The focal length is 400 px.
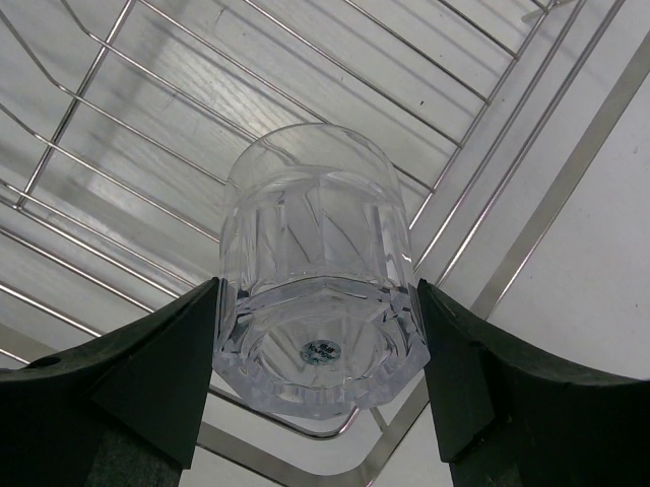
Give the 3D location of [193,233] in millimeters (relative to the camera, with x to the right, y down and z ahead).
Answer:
(-88, -5, 251)

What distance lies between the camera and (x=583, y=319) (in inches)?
11.12

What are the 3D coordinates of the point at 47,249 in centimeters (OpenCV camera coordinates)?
(-17.8, 0.5, 24.5)

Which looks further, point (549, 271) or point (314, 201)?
point (549, 271)

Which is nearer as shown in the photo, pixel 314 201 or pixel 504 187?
pixel 314 201

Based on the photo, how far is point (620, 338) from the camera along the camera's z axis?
0.287m

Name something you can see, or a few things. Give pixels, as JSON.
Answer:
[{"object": "clear glass", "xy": [315, 254]}]

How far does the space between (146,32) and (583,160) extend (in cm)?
28.9

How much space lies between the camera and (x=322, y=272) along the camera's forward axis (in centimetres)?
11.6

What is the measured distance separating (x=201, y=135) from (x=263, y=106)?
4.2 centimetres

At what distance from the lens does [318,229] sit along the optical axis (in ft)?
0.403

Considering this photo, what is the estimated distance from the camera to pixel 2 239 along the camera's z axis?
0.242 m

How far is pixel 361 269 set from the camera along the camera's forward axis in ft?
0.385

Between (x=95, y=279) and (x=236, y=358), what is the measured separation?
0.578ft

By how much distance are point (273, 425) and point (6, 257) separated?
202 millimetres

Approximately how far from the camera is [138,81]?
236mm

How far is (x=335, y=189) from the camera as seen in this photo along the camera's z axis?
13.3 cm

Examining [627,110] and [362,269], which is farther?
[627,110]
